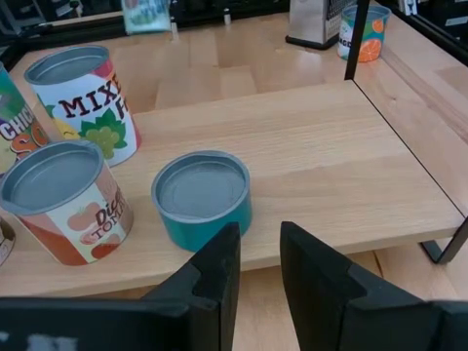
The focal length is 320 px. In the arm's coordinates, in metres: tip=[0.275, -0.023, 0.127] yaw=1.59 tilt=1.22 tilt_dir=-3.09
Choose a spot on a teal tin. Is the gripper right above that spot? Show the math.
Teal tin: at (201, 184)
Spot straight below the gripper: below the picture
Error right in the picture ≈ -0.034 m
Error up in the picture ≈ 0.091 m
Picture right, in the arm's axes = (cos(yaw), sin(yaw)) = (cos(1.59), sin(1.59)) = (-0.019, 1.000)
Picture up, in the arm's axes = (-sin(yaw), cos(yaw)) = (-1.000, -0.019)
Move = error right * picture right + error up * picture up = -0.034 * (-0.019, 1.000) + 0.091 * (-1.000, -0.019) = (-0.090, -0.036) m
New position = tip + move = (0.275, -0.023) + (-0.090, -0.036) = (0.185, -0.059) m
Length of the move = sqrt((-0.090)^2 + (-0.036)^2) = 0.097 m
Lined up (within 0.02 m)? 0.097 >= 0.02, so no
